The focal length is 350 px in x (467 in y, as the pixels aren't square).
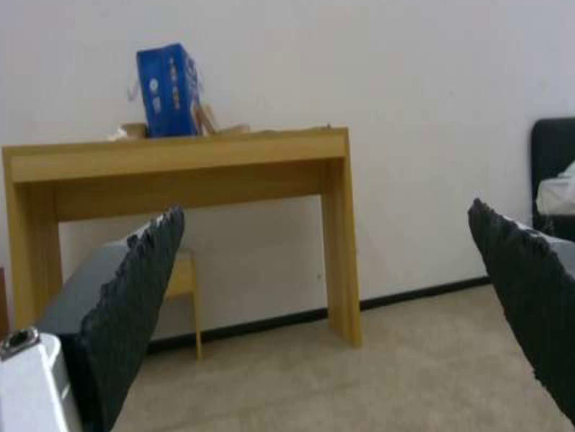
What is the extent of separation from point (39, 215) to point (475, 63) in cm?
243.6

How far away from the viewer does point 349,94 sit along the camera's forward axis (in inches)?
79.03

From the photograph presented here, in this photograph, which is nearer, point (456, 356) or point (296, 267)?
point (456, 356)

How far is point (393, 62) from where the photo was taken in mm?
2059

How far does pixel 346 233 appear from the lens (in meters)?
1.591

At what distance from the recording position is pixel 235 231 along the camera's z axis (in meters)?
1.905

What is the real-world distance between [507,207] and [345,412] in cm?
171.8

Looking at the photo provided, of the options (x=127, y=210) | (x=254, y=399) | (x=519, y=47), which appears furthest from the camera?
(x=519, y=47)

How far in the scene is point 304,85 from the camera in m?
1.953

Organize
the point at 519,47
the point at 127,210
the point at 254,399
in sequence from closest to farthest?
the point at 254,399 → the point at 127,210 → the point at 519,47

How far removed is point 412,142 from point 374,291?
710 millimetres

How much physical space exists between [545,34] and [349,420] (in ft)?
7.862

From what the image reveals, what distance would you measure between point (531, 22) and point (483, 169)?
822mm

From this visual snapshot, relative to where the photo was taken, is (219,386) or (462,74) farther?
(462,74)

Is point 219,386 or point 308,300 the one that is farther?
point 308,300

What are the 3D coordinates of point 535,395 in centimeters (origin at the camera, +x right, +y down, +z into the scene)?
(77.8, 42.3, 106.0)

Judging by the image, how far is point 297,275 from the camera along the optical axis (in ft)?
6.439

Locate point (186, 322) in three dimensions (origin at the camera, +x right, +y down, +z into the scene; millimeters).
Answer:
(-522, 414, 1834)

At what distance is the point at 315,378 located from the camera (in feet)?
4.450

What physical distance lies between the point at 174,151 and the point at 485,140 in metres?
1.890

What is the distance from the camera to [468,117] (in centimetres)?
217.2

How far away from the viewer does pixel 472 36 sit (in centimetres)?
216.6

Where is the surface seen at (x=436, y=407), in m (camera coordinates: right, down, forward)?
(0.466, 0.450, 1.069)
